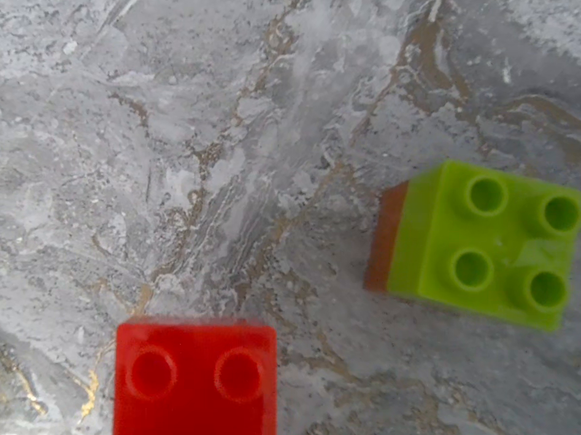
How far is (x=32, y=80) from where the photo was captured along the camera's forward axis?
124 mm

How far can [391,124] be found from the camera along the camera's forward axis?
14.3cm

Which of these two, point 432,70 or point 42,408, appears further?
point 432,70

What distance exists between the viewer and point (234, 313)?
0.13 metres

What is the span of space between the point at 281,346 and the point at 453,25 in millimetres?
110

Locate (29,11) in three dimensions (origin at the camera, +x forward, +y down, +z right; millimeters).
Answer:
(127, -65, -88)

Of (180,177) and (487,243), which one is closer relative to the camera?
(487,243)

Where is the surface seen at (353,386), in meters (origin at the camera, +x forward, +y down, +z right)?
(0.131, 0.048, 0.018)

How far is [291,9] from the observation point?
0.14 meters

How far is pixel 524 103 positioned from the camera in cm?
15.0

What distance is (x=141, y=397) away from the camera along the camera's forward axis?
2.69 inches

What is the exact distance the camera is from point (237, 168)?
13.3cm

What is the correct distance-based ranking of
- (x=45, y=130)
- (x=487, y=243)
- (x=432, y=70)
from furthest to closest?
(x=432, y=70)
(x=45, y=130)
(x=487, y=243)

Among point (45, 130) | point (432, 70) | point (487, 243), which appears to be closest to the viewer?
point (487, 243)

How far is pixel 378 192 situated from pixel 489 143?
0.121 ft

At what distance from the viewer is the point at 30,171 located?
12.0 centimetres

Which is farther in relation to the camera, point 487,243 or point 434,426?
point 434,426

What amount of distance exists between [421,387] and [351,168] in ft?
0.22

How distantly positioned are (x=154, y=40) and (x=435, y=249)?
103 mm

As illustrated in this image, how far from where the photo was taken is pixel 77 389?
11.5 centimetres

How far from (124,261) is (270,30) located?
0.279 ft

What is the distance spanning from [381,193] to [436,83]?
0.04 meters

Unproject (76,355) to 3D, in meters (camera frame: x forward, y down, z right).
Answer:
(0.117, 0.041, -0.067)
